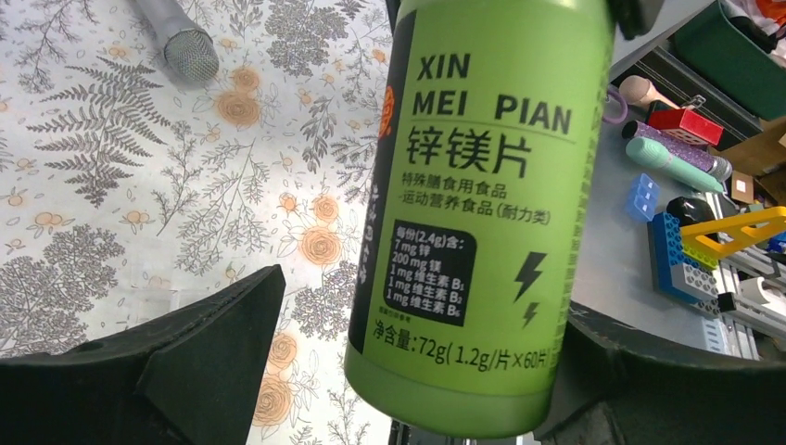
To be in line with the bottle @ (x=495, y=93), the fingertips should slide 0.8 inches to the right.
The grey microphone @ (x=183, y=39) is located 14.2 inches from the end effector's fingertips.
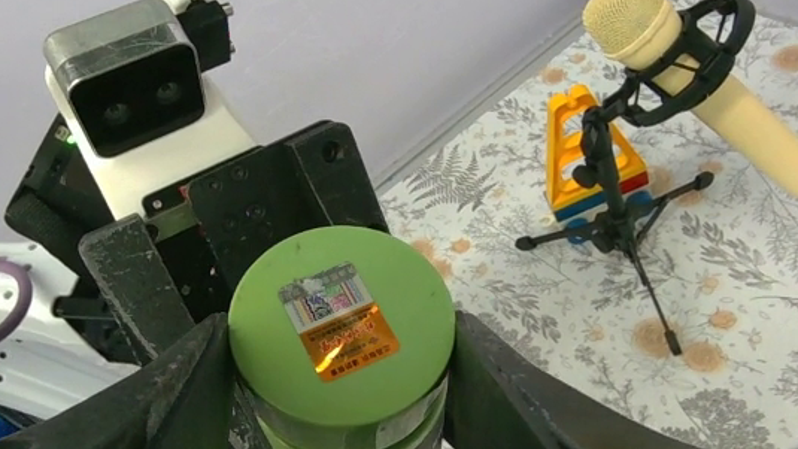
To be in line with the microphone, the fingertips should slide 7.0 inches to the right.
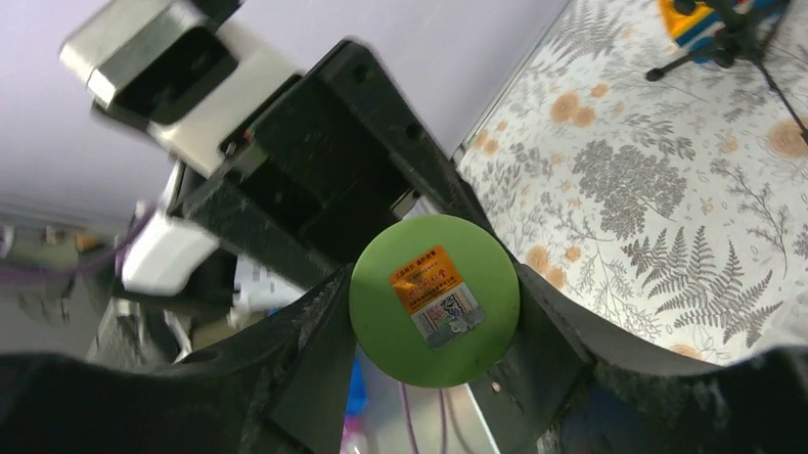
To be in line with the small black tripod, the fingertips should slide 11.0 inches to the right.
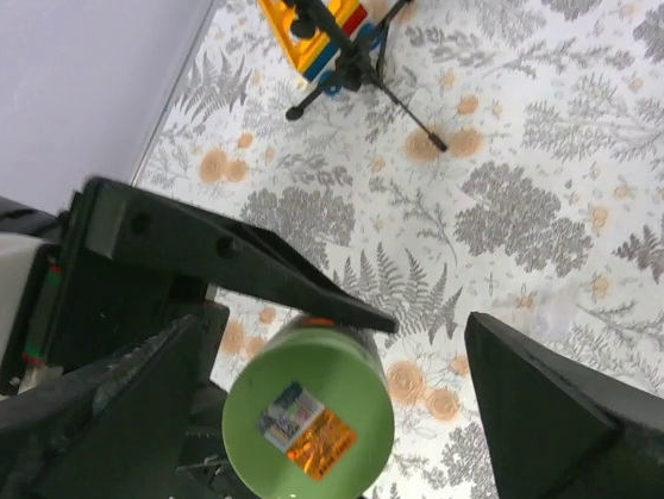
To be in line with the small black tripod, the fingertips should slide 0.7 inches to the right.
